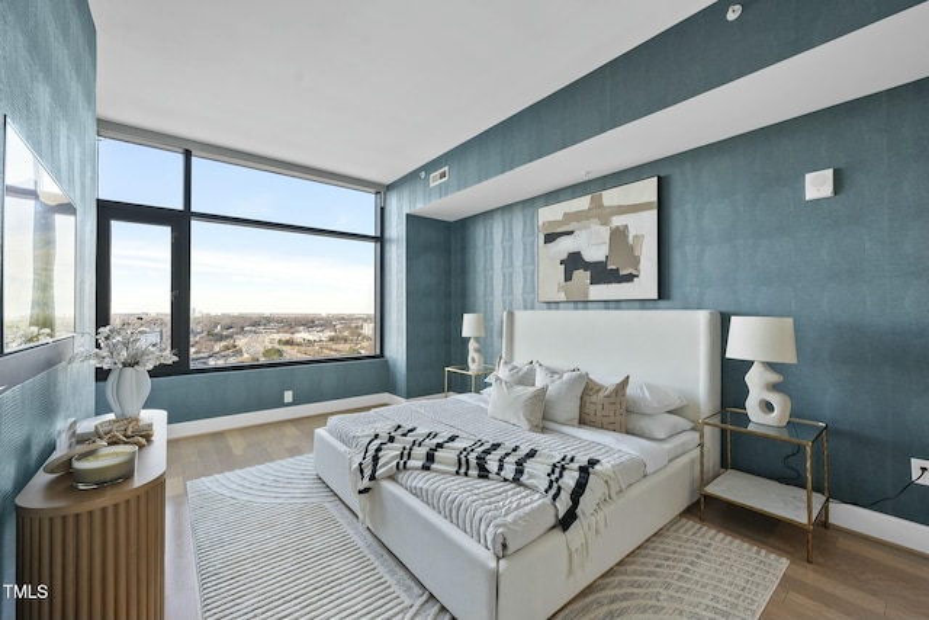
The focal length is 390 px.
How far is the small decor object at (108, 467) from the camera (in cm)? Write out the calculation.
Opposite edges: (70, 470), (137, 454)
Physical span ≈ 22.3 cm
Span in the image = √((137 - 70)² + (470 - 454)²) = 69 px
Distance from the camera = focal length × physical span / span in the image = 390 × 22.3 / 69 = 126.0 cm
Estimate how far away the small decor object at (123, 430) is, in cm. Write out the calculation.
Opposite edges: (93, 429), (154, 434)
Physical span ≈ 27.0 cm
Span in the image = √((154 - 93)² + (434 - 429)²) = 61 px
Distance from the camera = focal length × physical span / span in the image = 390 × 27.0 / 61 = 172.6 cm
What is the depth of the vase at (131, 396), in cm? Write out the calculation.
Opposite edges: (128, 366), (128, 418)
Physical span ≈ 24.7 cm
Span in the image = 418 - 366 = 52 px
Distance from the camera = focal length × physical span / span in the image = 390 × 24.7 / 52 = 185.2 cm
